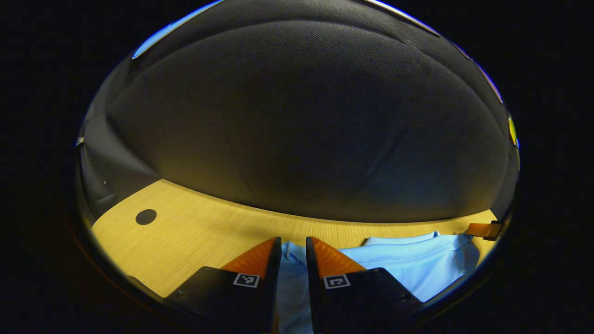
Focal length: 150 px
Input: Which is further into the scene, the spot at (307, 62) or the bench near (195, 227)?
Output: That would be the bench near (195, 227).
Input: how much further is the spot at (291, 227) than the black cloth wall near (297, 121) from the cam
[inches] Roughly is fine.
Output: Around 4 inches, I think.
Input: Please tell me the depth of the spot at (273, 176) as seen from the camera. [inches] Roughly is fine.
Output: Maybe 8 inches.
